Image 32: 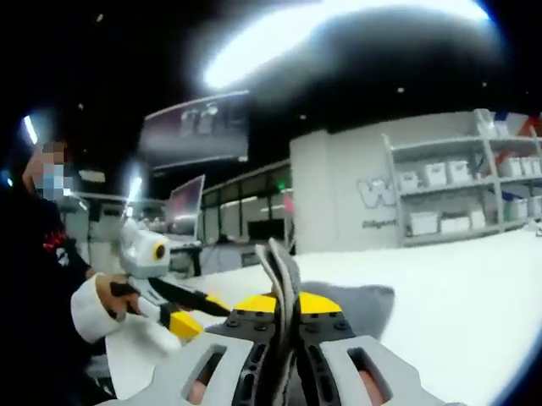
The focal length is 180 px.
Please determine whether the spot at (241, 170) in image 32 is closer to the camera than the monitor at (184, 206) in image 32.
no
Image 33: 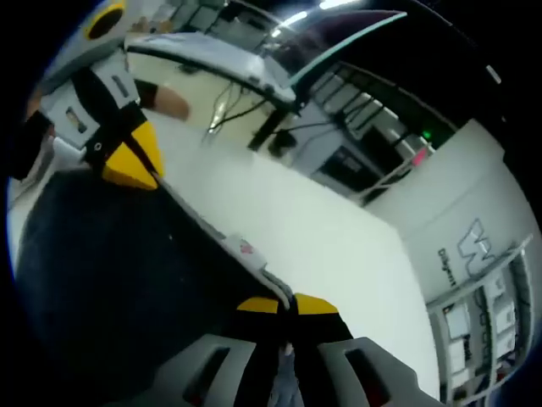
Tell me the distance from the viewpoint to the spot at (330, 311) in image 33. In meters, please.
The camera is 0.08 m from the spot at (330, 311) in image 33.
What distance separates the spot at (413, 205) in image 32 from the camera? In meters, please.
Around 2.09 m.
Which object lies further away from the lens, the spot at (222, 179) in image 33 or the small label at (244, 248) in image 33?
The spot at (222, 179) in image 33 is the farther one.
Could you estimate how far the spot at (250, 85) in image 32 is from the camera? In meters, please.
The spot at (250, 85) in image 32 sits about 2.04 m away.
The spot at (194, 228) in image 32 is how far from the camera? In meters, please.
About 0.56 m from the camera.
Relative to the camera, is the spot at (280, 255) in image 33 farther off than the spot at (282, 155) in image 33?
no
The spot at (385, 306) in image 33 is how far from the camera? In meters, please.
The camera is 0.31 m from the spot at (385, 306) in image 33.
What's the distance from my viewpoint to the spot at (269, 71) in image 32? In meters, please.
Maybe 1.80 m.
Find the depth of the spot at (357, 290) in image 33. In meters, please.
I'd say 0.28 m.
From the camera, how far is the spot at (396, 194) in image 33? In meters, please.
It's roughly 2.06 m from the lens.
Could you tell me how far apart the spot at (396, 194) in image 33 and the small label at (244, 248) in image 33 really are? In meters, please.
Looks like 2.50 m.
